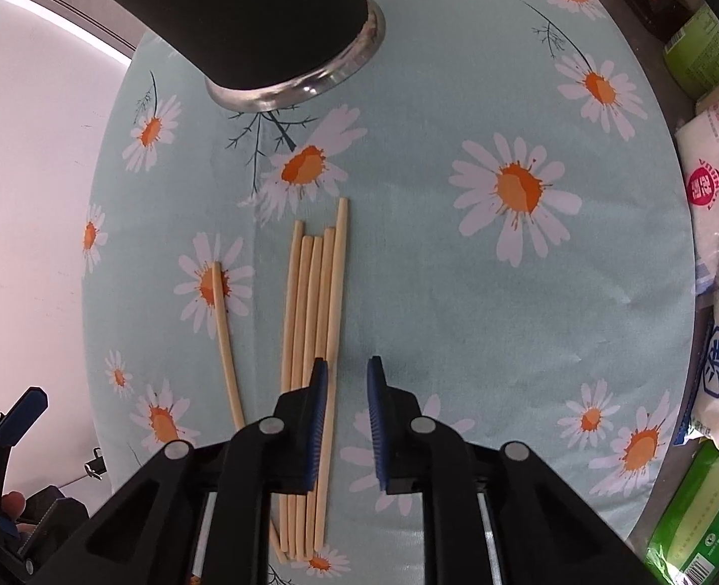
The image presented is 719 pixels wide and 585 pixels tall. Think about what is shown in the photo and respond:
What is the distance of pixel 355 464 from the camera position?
133 millimetres

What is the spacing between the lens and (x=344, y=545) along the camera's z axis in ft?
0.441

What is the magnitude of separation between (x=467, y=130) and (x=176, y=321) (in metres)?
0.182

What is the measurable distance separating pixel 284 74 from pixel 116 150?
161 millimetres

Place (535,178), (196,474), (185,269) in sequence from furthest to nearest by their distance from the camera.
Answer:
(185,269) > (535,178) > (196,474)

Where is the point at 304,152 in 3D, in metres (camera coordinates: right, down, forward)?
(-0.026, -0.068, 0.137)

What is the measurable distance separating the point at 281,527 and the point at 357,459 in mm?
73

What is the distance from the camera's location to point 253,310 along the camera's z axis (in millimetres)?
142

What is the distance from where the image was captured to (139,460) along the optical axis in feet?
0.543

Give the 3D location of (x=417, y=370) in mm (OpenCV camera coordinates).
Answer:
(25, 33, 128)

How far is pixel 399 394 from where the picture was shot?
9.6cm

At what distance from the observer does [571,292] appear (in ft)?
0.373

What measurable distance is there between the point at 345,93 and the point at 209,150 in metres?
0.083

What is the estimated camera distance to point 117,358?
0.166 m

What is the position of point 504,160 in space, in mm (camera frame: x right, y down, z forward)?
(66, -59, 119)

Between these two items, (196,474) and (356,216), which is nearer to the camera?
(196,474)

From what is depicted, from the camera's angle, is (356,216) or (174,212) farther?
(174,212)

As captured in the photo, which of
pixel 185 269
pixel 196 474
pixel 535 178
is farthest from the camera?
pixel 185 269

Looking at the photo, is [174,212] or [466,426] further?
[174,212]

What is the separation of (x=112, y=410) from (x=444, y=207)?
26.6 centimetres

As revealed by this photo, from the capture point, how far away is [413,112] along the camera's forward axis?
127mm

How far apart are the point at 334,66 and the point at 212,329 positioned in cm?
15.2

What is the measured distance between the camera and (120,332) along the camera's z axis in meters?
0.165
